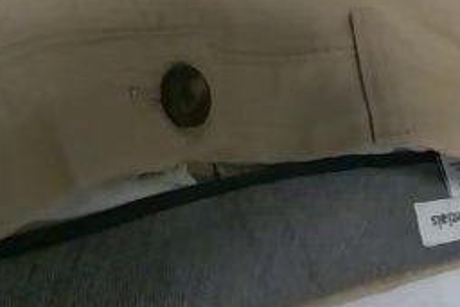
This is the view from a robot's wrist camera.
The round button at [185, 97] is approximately 0.6 inches in width.
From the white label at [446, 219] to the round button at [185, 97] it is 4.5 inches.
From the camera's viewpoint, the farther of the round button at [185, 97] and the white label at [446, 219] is the white label.
